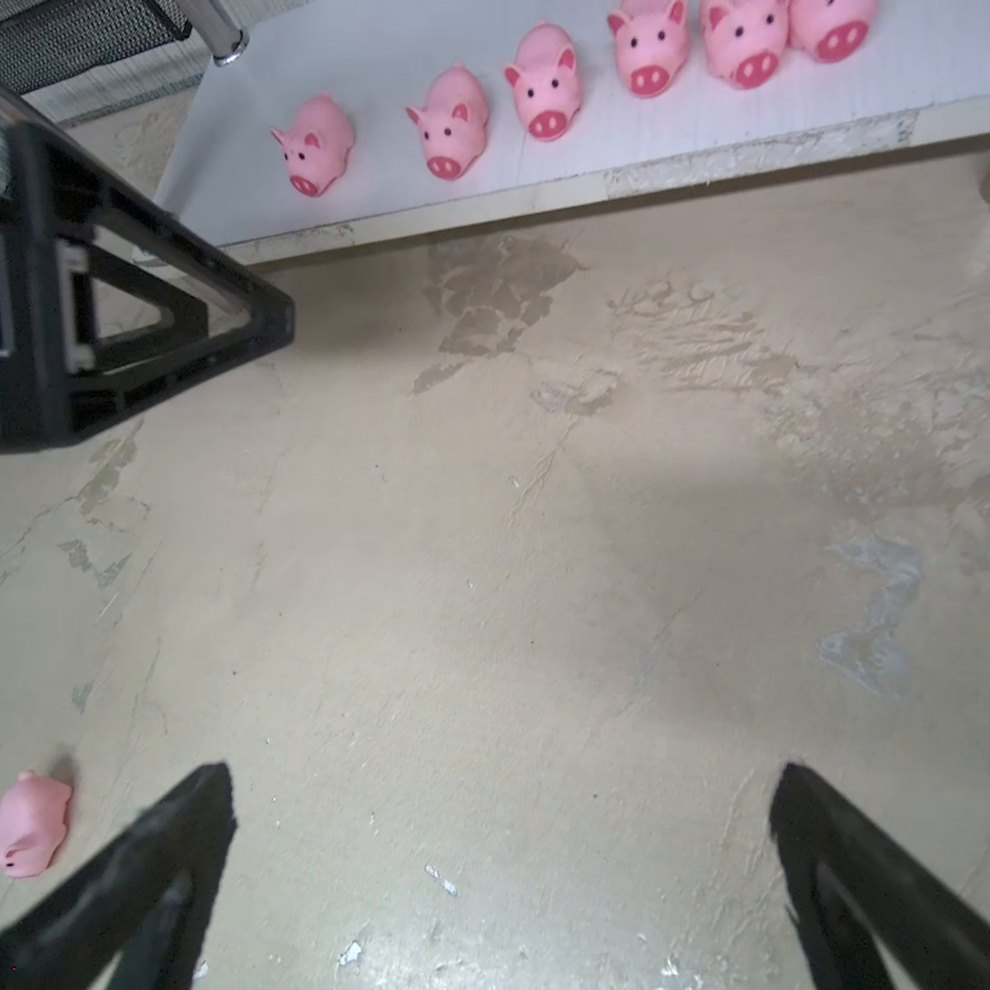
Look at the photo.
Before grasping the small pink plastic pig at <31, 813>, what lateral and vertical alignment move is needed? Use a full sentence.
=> To line the gripper up with the small pink plastic pig at <31, 813>, it should move 24.7 cm to the left and 18.8 cm down.
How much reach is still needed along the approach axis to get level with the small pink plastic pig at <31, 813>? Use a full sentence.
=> Along the tool axis, the small pink plastic pig at <31, 813> sits beyond the tool tip by 13.1 cm.
